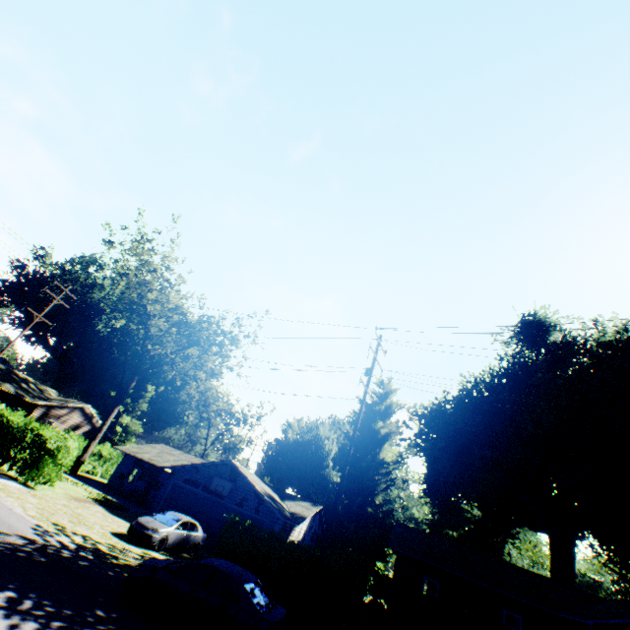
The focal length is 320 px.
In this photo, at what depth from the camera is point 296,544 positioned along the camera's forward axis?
13.0m

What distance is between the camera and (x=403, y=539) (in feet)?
80.9

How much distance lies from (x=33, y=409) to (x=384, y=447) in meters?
42.0

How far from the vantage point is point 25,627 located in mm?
6199

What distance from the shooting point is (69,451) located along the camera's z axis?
19.2 m

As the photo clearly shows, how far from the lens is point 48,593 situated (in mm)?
7785

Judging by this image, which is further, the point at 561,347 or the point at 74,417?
the point at 74,417

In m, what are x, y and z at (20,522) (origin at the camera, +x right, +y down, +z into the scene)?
(-11.03, 7.75, 11.78)

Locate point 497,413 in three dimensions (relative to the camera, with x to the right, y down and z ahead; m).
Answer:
(17.87, 9.68, 30.83)

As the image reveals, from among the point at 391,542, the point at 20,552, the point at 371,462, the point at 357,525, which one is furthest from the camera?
the point at 371,462

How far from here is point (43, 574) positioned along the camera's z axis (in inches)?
339

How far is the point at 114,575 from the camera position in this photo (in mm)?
10570

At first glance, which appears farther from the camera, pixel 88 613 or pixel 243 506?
pixel 243 506

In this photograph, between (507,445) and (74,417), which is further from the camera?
(74,417)

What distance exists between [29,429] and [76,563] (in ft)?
46.1

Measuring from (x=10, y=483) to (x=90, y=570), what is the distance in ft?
35.2

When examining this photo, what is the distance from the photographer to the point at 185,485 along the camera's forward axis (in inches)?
998

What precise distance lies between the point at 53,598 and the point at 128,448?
30169 millimetres

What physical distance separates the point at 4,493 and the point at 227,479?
13698 millimetres

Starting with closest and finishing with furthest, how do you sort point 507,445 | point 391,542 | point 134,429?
point 391,542, point 507,445, point 134,429

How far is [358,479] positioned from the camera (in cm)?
3762

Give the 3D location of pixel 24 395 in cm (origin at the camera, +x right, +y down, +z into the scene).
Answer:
(-3218, 887, 3484)

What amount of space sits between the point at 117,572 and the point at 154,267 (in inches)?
1230
